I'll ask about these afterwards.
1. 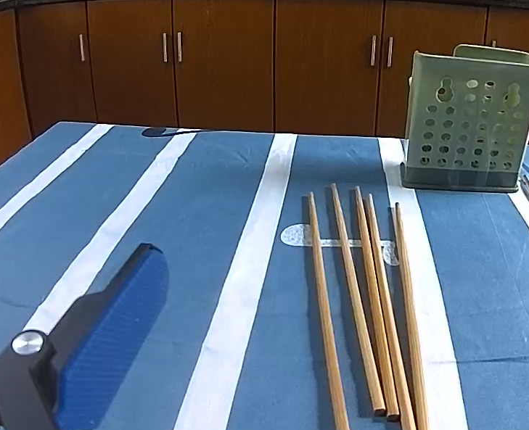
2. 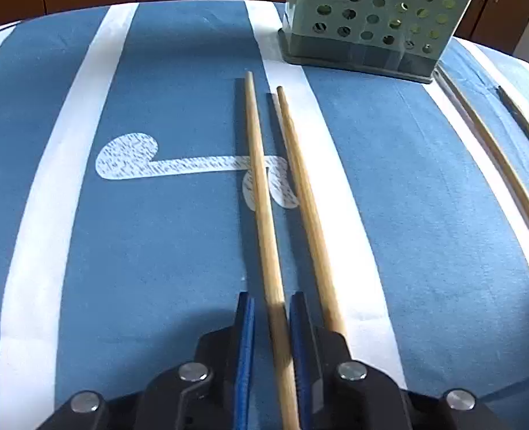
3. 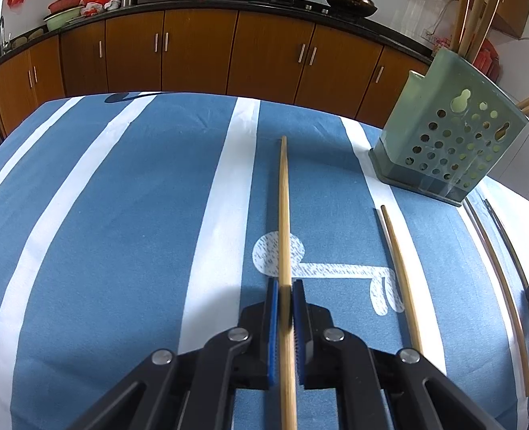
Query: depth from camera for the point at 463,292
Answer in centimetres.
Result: 14.5 centimetres
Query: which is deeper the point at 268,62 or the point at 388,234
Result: The point at 268,62
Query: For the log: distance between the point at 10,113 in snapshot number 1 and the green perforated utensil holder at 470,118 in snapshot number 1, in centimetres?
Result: 185.6 centimetres
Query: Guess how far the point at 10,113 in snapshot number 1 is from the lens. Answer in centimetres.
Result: 167.1 centimetres
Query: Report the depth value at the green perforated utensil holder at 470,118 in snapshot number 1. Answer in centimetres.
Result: 39.3 centimetres
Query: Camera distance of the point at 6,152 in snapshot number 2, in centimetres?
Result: 16.0 centimetres
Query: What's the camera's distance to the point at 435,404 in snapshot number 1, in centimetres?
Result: 23.0 centimetres
